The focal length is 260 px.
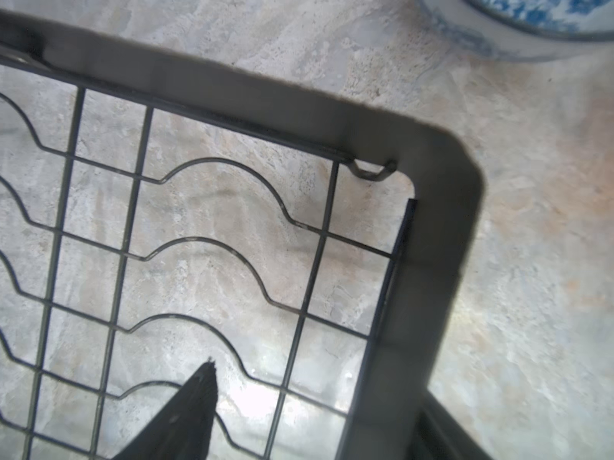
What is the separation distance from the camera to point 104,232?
14.6cm

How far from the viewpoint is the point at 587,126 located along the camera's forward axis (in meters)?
0.123

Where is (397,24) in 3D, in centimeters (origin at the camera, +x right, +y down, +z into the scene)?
(4.4, -9.3, 12.6)

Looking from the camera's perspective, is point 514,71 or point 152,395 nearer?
point 514,71

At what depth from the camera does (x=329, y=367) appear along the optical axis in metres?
0.141

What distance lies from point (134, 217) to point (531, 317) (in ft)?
0.708

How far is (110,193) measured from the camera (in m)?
0.144

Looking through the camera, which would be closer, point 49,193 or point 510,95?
point 510,95

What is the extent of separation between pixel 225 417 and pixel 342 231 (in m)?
0.122

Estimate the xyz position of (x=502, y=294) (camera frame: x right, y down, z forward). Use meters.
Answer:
(0.098, 0.031, 0.131)

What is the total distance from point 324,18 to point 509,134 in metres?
0.105

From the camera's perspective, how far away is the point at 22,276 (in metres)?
0.154

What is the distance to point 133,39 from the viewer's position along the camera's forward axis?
13.7 centimetres

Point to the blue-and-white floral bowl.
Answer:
(552, 24)

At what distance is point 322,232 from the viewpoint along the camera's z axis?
13.5 cm

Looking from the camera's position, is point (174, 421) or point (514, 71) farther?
point (514, 71)

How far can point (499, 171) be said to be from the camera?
5.02 inches

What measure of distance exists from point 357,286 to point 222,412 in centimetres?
10.5
